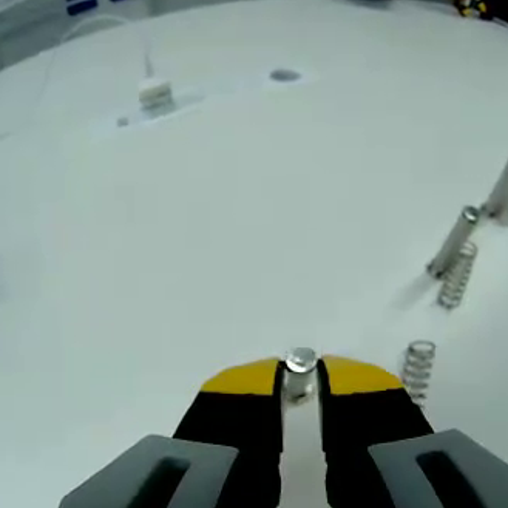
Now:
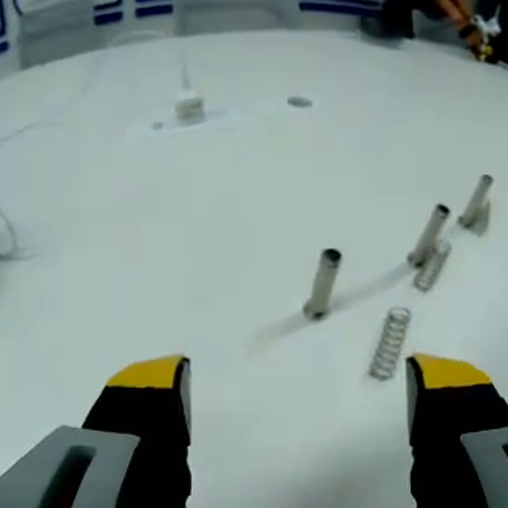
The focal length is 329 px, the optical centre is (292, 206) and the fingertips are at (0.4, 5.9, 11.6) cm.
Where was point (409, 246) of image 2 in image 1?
[429, 254]
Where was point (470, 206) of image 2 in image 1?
[494, 193]
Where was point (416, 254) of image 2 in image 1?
[437, 262]
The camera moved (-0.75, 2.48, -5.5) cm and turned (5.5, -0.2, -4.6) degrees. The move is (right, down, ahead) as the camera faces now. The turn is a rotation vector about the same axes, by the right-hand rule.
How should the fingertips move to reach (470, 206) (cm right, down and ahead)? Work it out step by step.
In image 1: (494, 193)
Lens distortion: large, but it mostly cancels out here
Without the rotation = (494, 193) rotated by (-5.5, 0.2, 4.6) degrees = (495, 241)
Parallax in y = 241 − 206 = 35 px
Pixels from centre = 241 − 206 = 35 px
Depth = (focal length × move down − pixels from centre × move ahead) ÷ parallax = (329 × 2.48 − 35 × (-5.5)) ÷ 35 = (815.92 − (-192.5)) ÷ 35 = 1008.42 ÷ 35 = 28.8 cm
Right of the camera ≈ 17.3 cm
Down from the camera ≈ -0.1 cm
From the fingertips = (right, down, depth) − fingertips = (17.3, -0.1, 28.8) − (0.4, 5.9, 11.6) = (16.9, -6.0, 17.2) cm
Would closing now pinch that exact spot? no
